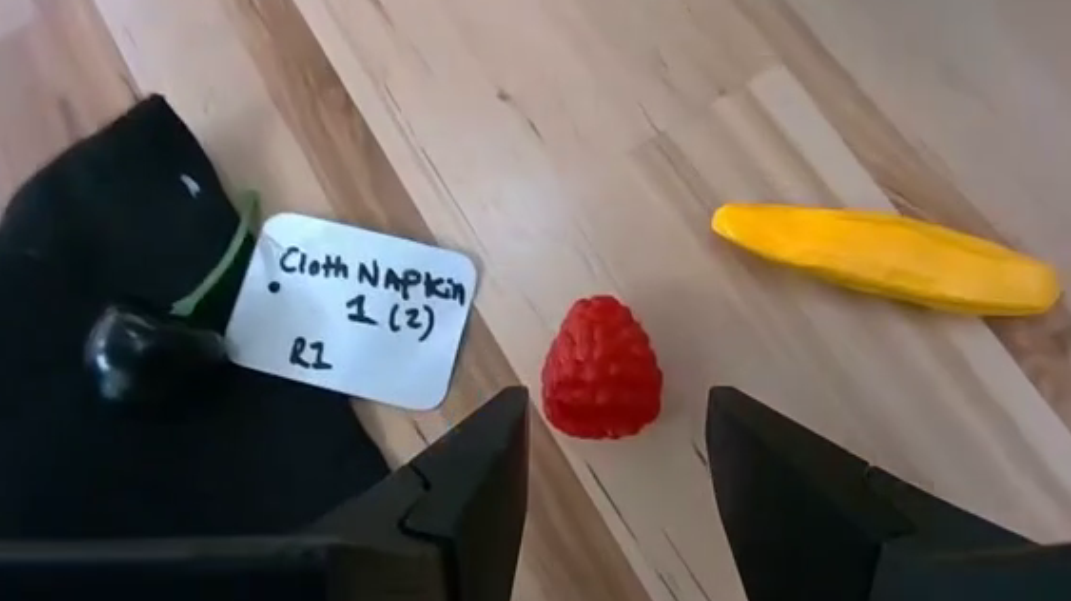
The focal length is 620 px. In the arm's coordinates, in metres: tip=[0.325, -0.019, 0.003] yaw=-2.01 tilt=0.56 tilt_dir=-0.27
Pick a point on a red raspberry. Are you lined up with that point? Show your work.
Red raspberry: at (600, 366)
Where the gripper would land: (630, 419)
Offset right in the picture ~ -0.006 m
Offset up in the picture ~ 0.010 m
Picture right, in the arm's axes = (cos(yaw), sin(yaw)) = (cos(-2.01), sin(-2.01)) = (-0.425, -0.905)
Picture up, in the arm's axes = (-sin(yaw), cos(yaw)) = (0.905, -0.425)
Move = offset right * picture right + offset up * picture up = -0.006 * (-0.425, -0.905) + 0.010 * (0.905, -0.425) = (0.012, 0.001) m
New position = tip + move = (0.325, -0.019) + (0.012, 0.001) = (0.337, -0.018) m
Distance to move = sqrt(0.012**2 + 0.001**2) = 0.012 m
Lined up (within 0.02 m)? 0.012 < 0.02, so yes
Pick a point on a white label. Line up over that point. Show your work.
White label: at (350, 310)
Where the gripper would land: (630, 419)
Offset right in the picture ~ -0.061 m
Offset up in the picture ~ 0.023 m
Picture right, in the arm's axes = (cos(yaw), sin(yaw)) = (cos(-2.01), sin(-2.01)) = (-0.425, -0.905)
Picture up, in the arm's axes = (-sin(yaw), cos(yaw)) = (0.905, -0.425)
Move = offset right * picture right + offset up * picture up = -0.061 * (-0.425, -0.905) + 0.023 * (0.905, -0.425) = (0.047, 0.045) m
New position = tip + move = (0.325, -0.019) + (0.047, 0.045) = (0.372, 0.026) m
Distance to move = sqrt(0.047**2 + 0.045**2) = 0.065 m
Lined up to begin with (within 0.02 m)? 0.065 >= 0.02, so no
